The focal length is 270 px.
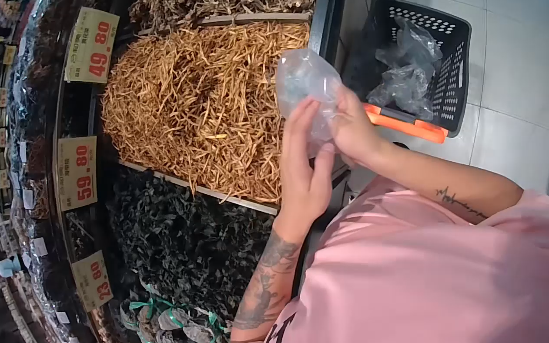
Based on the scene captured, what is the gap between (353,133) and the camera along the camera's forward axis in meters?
0.302

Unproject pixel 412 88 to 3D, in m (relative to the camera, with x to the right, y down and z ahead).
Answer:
(0.601, -0.375, 1.025)

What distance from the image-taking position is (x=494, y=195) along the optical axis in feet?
0.848

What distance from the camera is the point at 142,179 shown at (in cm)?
73.8

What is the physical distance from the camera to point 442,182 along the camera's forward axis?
0.289 meters

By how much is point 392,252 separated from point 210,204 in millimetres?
532

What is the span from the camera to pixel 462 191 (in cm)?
27.8

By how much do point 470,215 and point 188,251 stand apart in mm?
595

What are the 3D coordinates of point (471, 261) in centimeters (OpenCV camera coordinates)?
(15.1, 7.3, 15.8)

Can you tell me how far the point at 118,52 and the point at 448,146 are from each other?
153.6cm

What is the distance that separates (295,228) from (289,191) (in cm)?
5.3

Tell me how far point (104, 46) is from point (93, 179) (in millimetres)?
409

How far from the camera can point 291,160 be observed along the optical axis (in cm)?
31.3

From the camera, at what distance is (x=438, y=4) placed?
1.056 meters

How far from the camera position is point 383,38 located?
1.064 metres

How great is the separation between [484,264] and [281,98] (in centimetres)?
29.8

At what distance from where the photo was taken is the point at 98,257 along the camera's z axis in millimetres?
779

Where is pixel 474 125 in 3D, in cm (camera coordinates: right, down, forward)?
(103.6, -24.4, 109.4)
